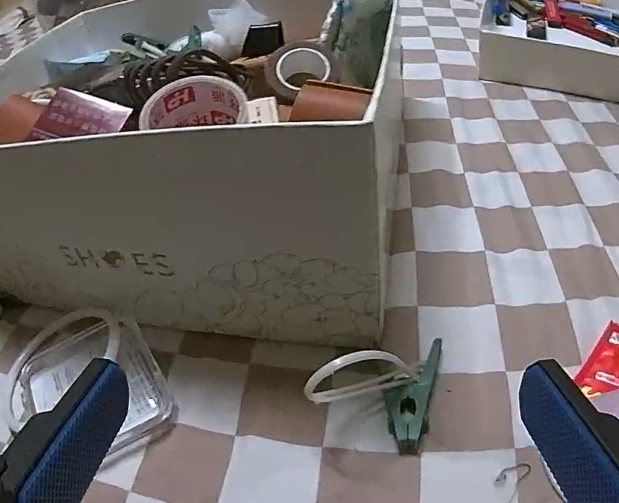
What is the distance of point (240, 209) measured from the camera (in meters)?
0.163

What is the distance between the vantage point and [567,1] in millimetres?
517

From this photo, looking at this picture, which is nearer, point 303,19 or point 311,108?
point 311,108

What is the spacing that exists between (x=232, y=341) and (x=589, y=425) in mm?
174

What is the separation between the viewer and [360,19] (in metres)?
0.255

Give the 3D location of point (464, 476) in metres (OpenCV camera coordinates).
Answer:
(0.059, 0.088, 0.158)

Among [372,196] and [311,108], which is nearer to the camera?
[372,196]

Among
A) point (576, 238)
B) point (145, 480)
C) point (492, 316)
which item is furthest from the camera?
point (576, 238)

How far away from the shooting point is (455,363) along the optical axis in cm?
19.6

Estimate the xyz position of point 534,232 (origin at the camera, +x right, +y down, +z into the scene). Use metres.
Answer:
(0.130, -0.010, 0.247)

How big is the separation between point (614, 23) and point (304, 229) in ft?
1.946

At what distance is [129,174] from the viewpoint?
0.527ft

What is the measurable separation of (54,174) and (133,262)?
5.3 cm

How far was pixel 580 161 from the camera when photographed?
292mm

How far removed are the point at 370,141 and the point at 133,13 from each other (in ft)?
1.137

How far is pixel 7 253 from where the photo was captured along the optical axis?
21.9 centimetres

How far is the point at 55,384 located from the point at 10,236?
0.079m

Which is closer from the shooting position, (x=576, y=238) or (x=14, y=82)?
(x=576, y=238)

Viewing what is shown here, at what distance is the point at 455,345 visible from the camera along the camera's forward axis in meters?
0.203

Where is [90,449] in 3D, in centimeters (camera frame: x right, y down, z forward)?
(-4.8, 4.4, 8.7)

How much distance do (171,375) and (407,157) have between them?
0.211 metres

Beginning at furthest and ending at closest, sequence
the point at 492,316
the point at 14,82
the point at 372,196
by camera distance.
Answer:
the point at 14,82
the point at 492,316
the point at 372,196

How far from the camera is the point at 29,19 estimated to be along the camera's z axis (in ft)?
2.582
